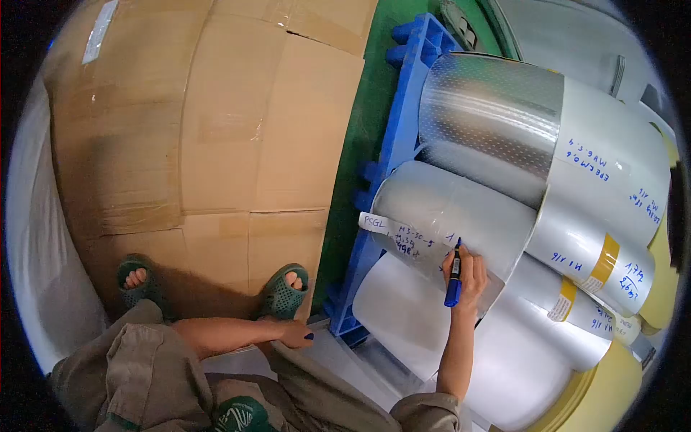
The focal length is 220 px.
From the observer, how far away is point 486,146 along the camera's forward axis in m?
0.396

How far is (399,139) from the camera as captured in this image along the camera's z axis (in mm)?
516

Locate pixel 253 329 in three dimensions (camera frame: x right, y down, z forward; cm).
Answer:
(-15.5, 18.5, 31.1)

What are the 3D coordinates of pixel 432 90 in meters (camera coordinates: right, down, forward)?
(0.213, -0.319, 0.461)

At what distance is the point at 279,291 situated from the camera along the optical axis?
446mm

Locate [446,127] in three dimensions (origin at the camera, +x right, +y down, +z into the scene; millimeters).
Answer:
(241, -219, 465)

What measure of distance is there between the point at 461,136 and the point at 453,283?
1.097 ft

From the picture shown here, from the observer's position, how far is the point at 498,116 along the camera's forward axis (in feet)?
1.143

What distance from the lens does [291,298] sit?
1.510 ft

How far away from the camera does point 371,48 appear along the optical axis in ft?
1.641

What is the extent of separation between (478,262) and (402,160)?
33.3 cm

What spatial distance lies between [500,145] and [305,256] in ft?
1.617

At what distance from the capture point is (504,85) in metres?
0.321

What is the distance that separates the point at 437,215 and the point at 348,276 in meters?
0.348

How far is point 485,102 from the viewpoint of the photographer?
1.182ft

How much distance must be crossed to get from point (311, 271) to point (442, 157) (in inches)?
17.25

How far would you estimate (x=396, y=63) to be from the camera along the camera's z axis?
1.757ft
